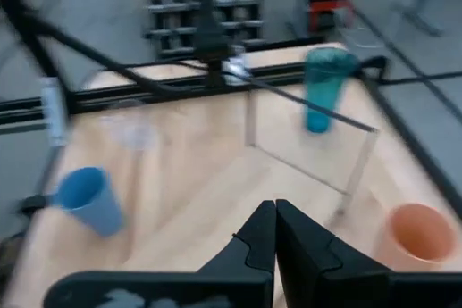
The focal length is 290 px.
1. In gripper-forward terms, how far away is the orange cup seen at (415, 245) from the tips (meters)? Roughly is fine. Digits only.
0.22
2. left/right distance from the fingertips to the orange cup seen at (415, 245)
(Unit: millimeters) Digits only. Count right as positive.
213
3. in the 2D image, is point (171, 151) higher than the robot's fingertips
yes
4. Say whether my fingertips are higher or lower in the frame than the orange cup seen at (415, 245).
higher
